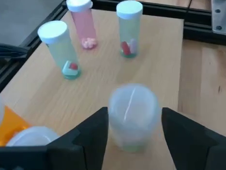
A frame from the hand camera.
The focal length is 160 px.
Q1. Operator question: is the pink bottle at 82,19 on the right of the gripper?
A1. No

Q2. Teleop check — nudging the hand 9 in forward, would it still be short of the pink bottle at 82,19?
A2. No

